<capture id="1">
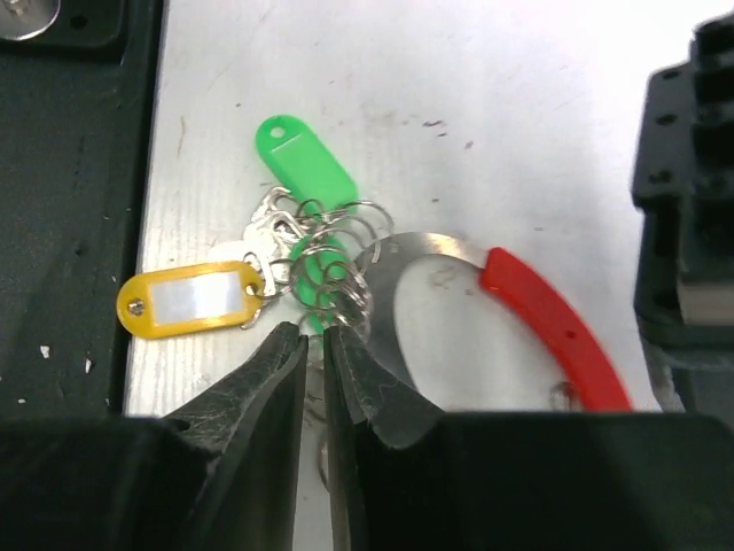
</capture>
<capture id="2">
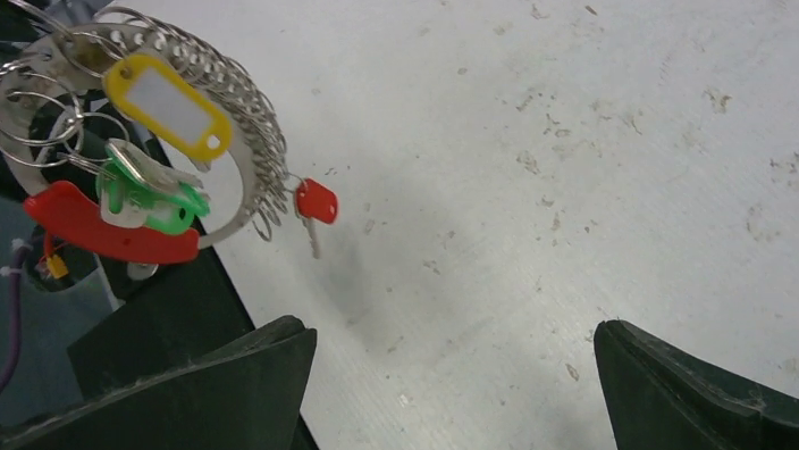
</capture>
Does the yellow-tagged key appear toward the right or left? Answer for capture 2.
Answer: left
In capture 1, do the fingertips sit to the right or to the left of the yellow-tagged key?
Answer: right
